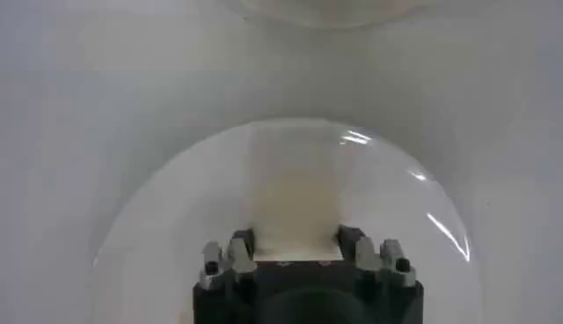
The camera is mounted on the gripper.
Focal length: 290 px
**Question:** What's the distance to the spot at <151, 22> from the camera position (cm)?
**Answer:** 22.1 centimeters

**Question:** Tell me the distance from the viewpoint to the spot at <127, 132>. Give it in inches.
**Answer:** 8.8 inches

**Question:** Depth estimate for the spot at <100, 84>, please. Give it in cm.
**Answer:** 21.9 centimeters

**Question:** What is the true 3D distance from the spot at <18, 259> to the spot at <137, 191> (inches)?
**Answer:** 4.5 inches

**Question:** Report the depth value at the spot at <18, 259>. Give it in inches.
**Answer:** 8.6 inches

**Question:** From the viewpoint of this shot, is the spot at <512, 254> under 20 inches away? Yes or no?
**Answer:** Yes

